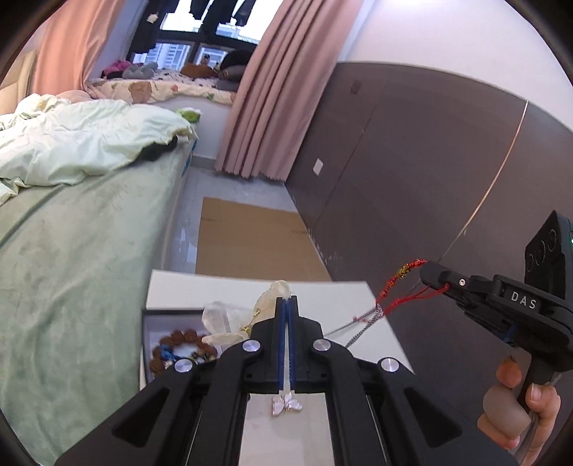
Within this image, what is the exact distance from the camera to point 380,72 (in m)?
0.88

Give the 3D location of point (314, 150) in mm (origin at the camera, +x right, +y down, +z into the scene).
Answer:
(208, -690, 1482)

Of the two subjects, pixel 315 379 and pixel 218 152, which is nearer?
pixel 315 379

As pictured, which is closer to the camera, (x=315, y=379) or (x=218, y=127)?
(x=315, y=379)

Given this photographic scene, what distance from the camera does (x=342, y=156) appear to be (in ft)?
3.89

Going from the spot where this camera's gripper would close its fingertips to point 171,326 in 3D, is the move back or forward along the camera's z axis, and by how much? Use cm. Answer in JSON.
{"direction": "forward", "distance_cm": 10.6}

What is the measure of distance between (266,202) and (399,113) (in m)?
1.07

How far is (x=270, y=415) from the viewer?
0.714 ft

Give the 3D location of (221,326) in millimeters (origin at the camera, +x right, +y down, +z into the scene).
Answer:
(-46, 57, 145)

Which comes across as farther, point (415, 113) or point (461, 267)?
point (415, 113)

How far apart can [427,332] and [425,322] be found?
39 mm

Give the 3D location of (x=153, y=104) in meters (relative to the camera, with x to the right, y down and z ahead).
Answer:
(-0.979, -1.036, 1.154)

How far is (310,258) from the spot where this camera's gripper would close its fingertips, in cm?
113.0

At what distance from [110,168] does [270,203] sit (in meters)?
1.20

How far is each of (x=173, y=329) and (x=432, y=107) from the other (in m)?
1.09

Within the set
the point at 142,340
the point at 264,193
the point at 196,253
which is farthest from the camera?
the point at 264,193

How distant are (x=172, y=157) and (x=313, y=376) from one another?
792 millimetres

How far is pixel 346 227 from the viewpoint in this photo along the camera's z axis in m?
1.11

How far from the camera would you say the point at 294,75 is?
46.58 inches

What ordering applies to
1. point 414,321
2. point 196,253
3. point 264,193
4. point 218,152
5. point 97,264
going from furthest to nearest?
point 264,193 → point 218,152 → point 196,253 → point 414,321 → point 97,264

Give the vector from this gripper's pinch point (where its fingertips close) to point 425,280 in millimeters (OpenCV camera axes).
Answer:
(114, -6, 22)

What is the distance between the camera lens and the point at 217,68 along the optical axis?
1.62 metres

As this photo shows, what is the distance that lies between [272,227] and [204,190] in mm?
555

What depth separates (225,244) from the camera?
3.579 feet

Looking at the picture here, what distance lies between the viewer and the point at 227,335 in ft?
0.45

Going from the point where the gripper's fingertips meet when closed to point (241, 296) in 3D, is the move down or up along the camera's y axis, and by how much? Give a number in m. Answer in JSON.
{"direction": "down", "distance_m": 0.050}

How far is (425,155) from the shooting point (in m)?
0.69
